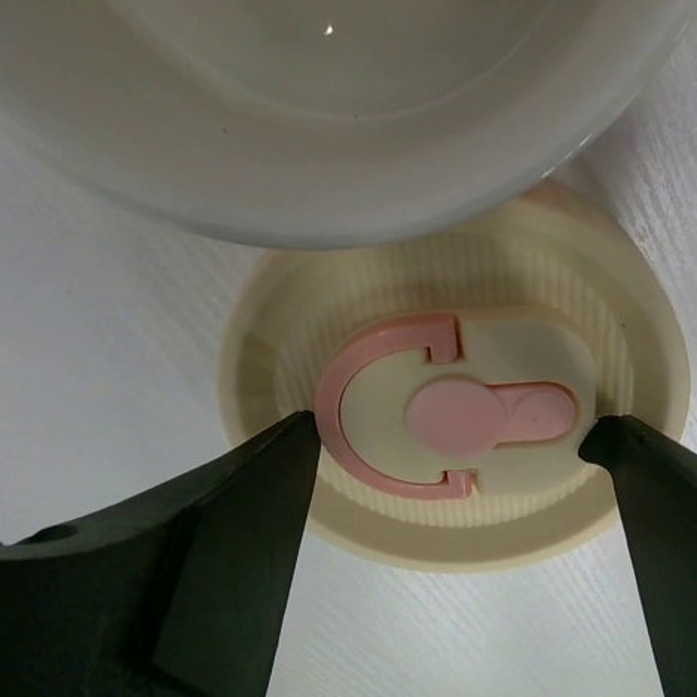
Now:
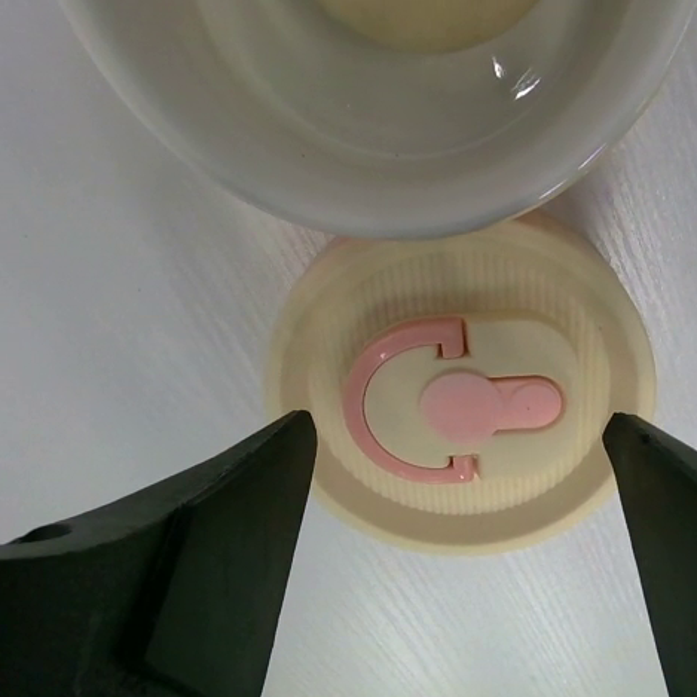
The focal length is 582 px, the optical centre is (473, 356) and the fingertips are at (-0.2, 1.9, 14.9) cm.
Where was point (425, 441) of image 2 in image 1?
[413, 456]
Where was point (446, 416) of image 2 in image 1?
[438, 429]
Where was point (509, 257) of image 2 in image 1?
[509, 240]
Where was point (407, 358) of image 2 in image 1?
[390, 364]
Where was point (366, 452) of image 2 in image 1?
[346, 467]
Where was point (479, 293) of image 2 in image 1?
[474, 284]
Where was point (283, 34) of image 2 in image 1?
out of view
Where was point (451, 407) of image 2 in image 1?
[443, 419]
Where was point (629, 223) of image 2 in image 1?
[657, 174]
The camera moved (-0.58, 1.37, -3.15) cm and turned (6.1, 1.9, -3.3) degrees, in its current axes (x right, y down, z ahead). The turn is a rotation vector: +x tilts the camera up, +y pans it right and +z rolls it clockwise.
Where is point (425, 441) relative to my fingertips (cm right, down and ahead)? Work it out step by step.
Same point in image 1: (413, 456)
Lens distortion: small
With the camera's turn undone = (413, 456) rotated by (-6.1, -1.9, 3.3) degrees = (384, 517)
Shift in y = 517 - 441 = 76 px
Pixels from centre = 517 - 356 = 161 px
Depth = (focal length · move down - pixels from centre · move ahead) / shift = (582 · 1.37 - 161 · (-3.15)) / 76 = (797.34 - (-507.15)) / 76 = 1304.49 / 76 = 17.2 cm
Right of the camera = (x - centre x) · depth / focal length = (425 - 473) · 17.2 / 582 = -1.4 cm
Down from the camera = (y - centre y) · depth / focal length = (441 - 356) · 17.2 / 582 = 2.5 cm
Offset = (right, down, depth) - fingertips = (-1.4, 2.5, 17.2) - (-0.2, 1.9, 14.9) = (-1.2, 0.6, 2.3) cm
Between the fingers? no
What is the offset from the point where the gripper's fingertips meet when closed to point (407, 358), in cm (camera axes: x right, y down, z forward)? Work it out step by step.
Same point in image 1: (390, 364)
Lens distortion: small
With the camera's turn undone = (390, 364) rotated by (-6.1, -1.9, 3.3) degrees = (367, 421)
Shift in y = 421 - 358 = 63 px
Pixels from centre = 421 - 356 = 65 px
Depth = (focal length · move down - pixels from centre · move ahead) / shift = (582 · 1.37 - 65 · (-3.15)) / 63 = (797.34 - (-204.75)) / 63 = 1002.09 / 63 = 15.9 cm
Right of the camera = (x - centre x) · depth / focal length = (407 - 473) · 15.9 / 582 = -1.8 cm
Down from the camera = (y - centre y) · depth / focal length = (358 - 356) · 15.9 / 582 = 0.1 cm
Offset = (right, down, depth) - fingertips = (-1.8, 0.1, 15.9) - (-0.2, 1.9, 14.9) = (-1.6, -1.8, 1.0) cm
Between the fingers? no
